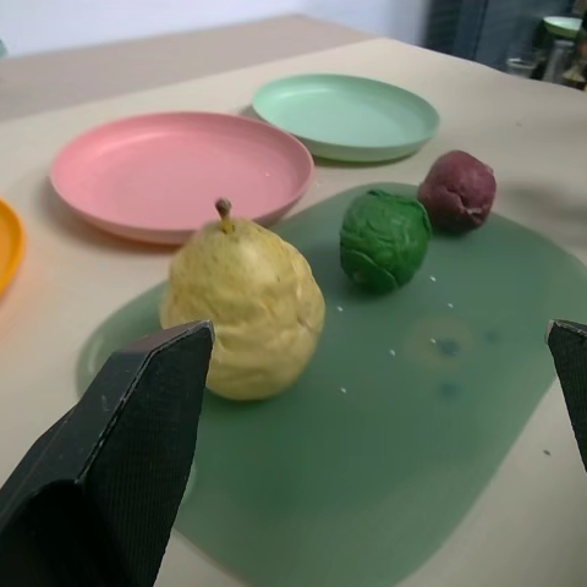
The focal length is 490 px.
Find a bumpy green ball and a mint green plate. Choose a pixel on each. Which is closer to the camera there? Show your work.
Bumpy green ball: at (387, 226), depth ≈ 26.6 cm
Mint green plate: at (345, 116), depth ≈ 51.5 cm
Depths: 26.6 < 51.5
Answer: bumpy green ball
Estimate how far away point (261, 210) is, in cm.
35.2
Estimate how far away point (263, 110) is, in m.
0.486
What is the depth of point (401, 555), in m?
0.183
